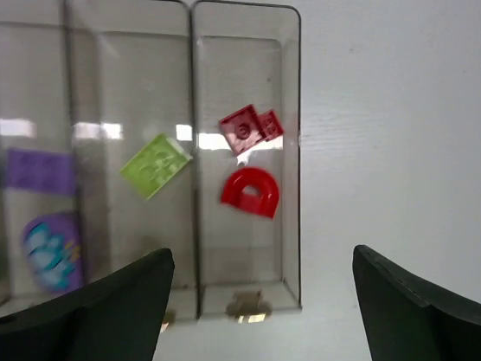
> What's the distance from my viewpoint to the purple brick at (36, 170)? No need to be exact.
About 26 cm
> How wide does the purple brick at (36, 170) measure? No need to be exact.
About 3 cm
